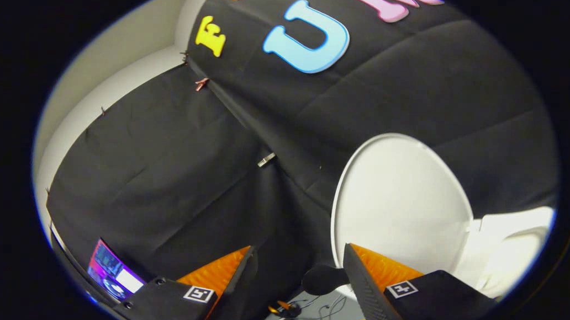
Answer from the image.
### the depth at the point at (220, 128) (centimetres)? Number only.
102.5

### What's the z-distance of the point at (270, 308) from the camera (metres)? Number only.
0.776

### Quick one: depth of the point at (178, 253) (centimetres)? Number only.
67.2

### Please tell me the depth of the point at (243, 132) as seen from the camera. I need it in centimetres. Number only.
106.7

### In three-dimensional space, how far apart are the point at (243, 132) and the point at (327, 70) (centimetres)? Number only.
66.9

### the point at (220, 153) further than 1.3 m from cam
No.

